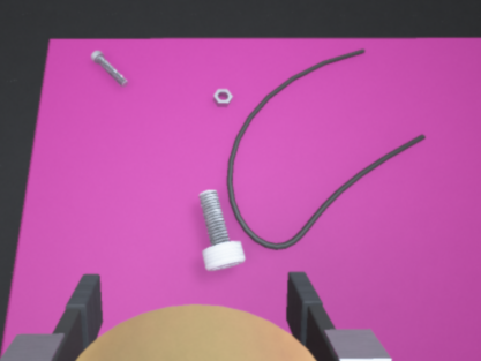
[request] For the hand to aim right at the bolt at 109,68, up or down according to its camera?
[reply] That's a move up.
[request] Does pointing the jaws straight at the nut require an upward or a downward shift in the gripper camera image?
[reply] Should be up.
[request] What's the horizontal offset of the bolt at 218,235 from the tool tip in this view? (Unit: centimetres) No need to be exact.
[reply] 2 centimeters to the right.
